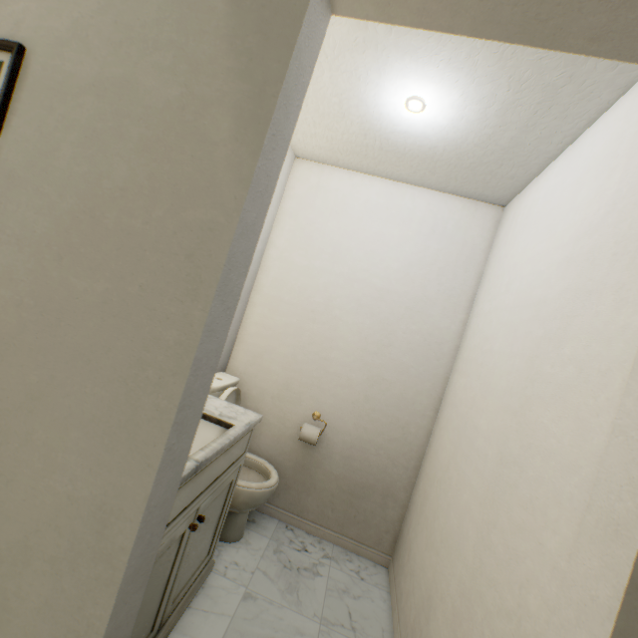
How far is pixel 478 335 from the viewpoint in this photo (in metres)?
1.81

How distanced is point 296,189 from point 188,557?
2217mm

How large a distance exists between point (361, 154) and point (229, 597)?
255 centimetres

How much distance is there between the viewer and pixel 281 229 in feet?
7.68

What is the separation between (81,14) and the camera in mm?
708

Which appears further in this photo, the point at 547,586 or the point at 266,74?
the point at 547,586

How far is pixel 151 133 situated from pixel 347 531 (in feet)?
7.95

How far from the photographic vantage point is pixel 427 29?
2.31ft

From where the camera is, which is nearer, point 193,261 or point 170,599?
point 193,261

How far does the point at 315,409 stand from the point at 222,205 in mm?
1826

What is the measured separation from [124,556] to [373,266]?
196 centimetres

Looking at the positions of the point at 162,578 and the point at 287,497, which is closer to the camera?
the point at 162,578

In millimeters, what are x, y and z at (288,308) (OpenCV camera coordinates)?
(-219, -76, 2303)

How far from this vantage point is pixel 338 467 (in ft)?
7.19

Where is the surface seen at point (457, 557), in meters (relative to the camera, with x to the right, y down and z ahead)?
(0.54, 0.93, 1.24)

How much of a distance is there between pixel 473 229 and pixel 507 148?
2.07 ft

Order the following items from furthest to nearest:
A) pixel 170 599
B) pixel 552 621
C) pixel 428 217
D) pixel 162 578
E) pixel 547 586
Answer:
pixel 428 217 > pixel 170 599 > pixel 162 578 > pixel 547 586 > pixel 552 621

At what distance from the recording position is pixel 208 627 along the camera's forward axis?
1.38 m

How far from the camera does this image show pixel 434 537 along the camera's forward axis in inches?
59.9

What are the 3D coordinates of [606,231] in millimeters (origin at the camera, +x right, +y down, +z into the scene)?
(880, -267, 976)

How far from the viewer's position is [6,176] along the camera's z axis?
28.2 inches

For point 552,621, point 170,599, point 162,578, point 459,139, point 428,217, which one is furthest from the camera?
point 428,217

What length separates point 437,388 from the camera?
212 cm
